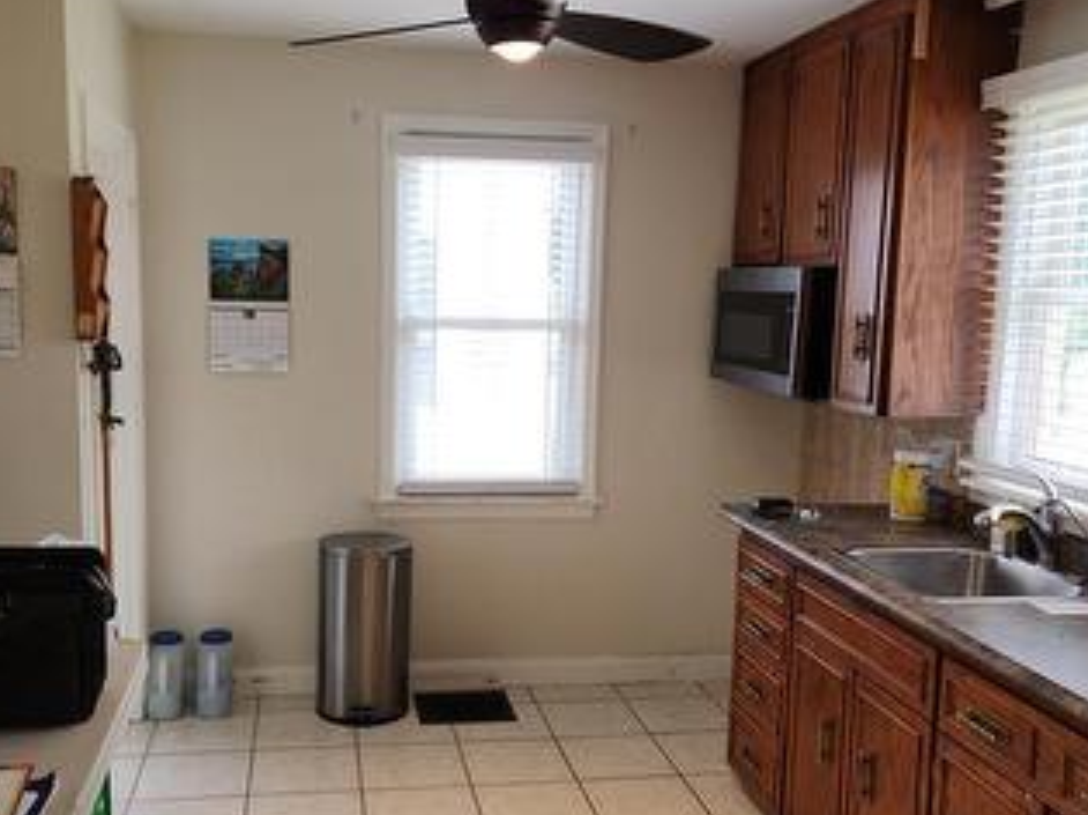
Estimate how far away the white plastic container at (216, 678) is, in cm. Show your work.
Edge pixels: (214, 626), (213, 718)
Actual size ≈ 33.6 cm
Size in the image = √((214 - 213)² + (718 - 626)²) = 92 px
Focal length ≈ 1030 px
Depth = focal length · actual size / size in the image = 1030 · 33.6 / 92 = 376.2 cm
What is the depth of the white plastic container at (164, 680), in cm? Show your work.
Edge pixels: (168, 629), (163, 721)
Actual size ≈ 33.3 cm
Size in the image = √((168 - 163)² + (721 - 629)²) = 92 px
Depth = focal length · actual size / size in the image = 1030 · 33.3 / 92 = 372.8 cm
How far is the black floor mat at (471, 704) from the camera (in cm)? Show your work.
Edge pixels: (414, 709), (513, 704)
Actual size ≈ 37.9 cm
Size in the image = √((513 - 414)² + (709 - 704)²) = 99 px
Depth = focal length · actual size / size in the image = 1030 · 37.9 / 99 = 394.3 cm
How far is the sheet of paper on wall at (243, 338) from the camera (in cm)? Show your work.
Edge pixels: (207, 338), (291, 338)
Actual size ≈ 31.2 cm
Size in the image = 291 - 207 = 84 px
Depth = focal length · actual size / size in the image = 1030 · 31.2 / 84 = 382.6 cm
